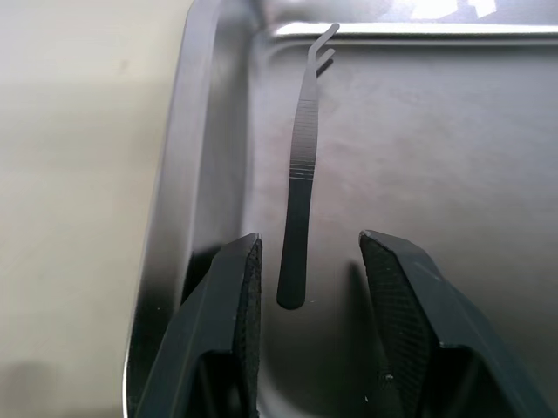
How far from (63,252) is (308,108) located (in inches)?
4.10

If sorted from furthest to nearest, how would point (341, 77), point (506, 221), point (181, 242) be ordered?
1. point (341, 77)
2. point (506, 221)
3. point (181, 242)

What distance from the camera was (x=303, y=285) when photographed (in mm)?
104

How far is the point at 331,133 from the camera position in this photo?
0.434 ft

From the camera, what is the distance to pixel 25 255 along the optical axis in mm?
116

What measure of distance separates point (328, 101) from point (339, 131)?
0.016 meters

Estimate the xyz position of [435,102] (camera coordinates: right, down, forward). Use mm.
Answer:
(63, -43, 139)

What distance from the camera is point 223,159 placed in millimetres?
113

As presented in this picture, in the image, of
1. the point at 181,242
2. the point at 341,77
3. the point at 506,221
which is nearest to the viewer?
the point at 181,242

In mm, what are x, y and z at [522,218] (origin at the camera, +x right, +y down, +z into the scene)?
(85, 4, 119)

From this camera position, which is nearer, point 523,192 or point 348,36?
point 523,192

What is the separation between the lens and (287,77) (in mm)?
146

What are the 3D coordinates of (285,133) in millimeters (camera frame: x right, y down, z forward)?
(2, -29, 132)

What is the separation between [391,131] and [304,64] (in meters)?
0.050

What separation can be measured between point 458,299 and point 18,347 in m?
0.120

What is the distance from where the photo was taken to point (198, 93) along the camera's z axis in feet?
0.370

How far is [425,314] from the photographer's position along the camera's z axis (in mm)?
61

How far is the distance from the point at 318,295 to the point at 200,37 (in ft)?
0.331

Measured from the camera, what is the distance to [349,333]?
95 mm

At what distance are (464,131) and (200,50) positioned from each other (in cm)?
10.6

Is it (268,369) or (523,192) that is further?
(523,192)

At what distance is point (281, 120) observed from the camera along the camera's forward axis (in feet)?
0.444

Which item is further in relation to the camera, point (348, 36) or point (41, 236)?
point (348, 36)
